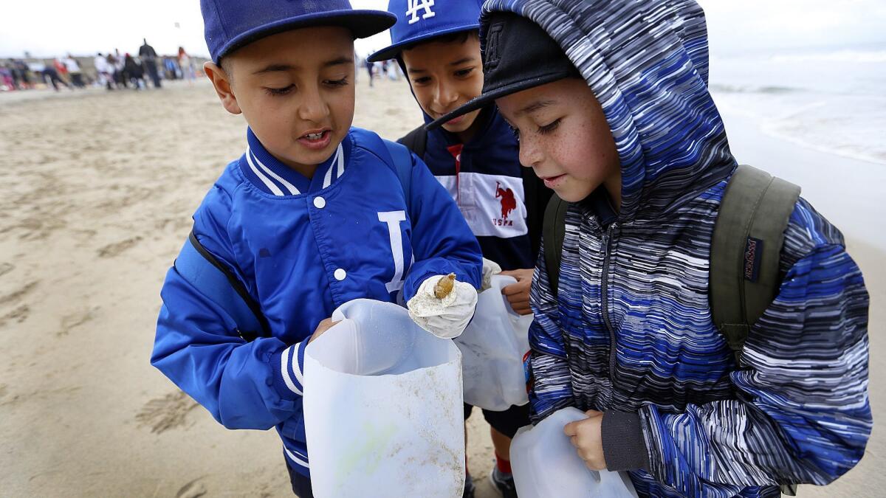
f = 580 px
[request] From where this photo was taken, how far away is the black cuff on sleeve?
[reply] Maybe 65.2 cm.
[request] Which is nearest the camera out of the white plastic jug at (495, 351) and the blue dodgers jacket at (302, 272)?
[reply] Closer: the blue dodgers jacket
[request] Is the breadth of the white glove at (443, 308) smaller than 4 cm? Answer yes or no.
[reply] No
